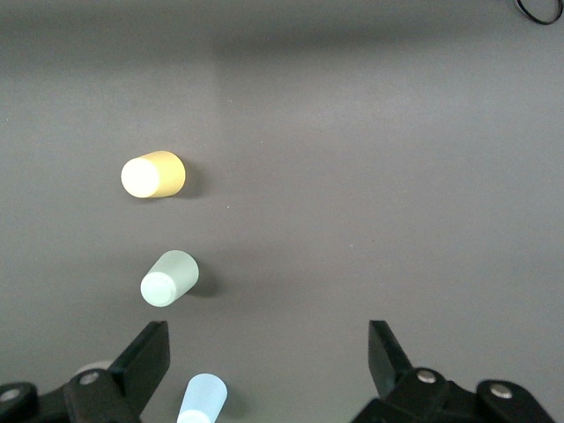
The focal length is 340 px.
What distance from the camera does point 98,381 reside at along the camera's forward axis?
0.107 metres

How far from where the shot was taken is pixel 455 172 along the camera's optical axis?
21.53 inches

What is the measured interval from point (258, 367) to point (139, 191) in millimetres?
381

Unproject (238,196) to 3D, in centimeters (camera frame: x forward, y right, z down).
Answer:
(56.8, -7.6, -2.6)

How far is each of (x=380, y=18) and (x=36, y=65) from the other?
21.42 inches

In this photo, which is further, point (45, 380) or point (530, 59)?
point (45, 380)

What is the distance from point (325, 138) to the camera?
544 millimetres

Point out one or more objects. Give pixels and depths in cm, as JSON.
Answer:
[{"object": "yellow cup", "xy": [152, 174], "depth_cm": 48.1}, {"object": "blue cup", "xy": [203, 398], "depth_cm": 57.8}, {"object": "grey-green cup", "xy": [170, 278], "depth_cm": 51.0}]

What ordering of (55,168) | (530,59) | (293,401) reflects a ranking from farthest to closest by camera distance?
(293,401) > (55,168) > (530,59)

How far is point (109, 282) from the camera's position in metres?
0.606

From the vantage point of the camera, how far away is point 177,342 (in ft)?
2.044

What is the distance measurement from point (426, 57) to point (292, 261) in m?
0.386

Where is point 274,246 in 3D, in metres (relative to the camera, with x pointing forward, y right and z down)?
(0.582, -0.017, 0.057)

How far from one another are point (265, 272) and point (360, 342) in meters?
0.214

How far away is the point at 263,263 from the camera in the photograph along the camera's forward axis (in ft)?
1.930

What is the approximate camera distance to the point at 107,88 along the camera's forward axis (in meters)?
0.543

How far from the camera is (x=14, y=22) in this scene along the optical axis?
0.529 meters

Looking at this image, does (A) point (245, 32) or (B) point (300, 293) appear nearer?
(A) point (245, 32)
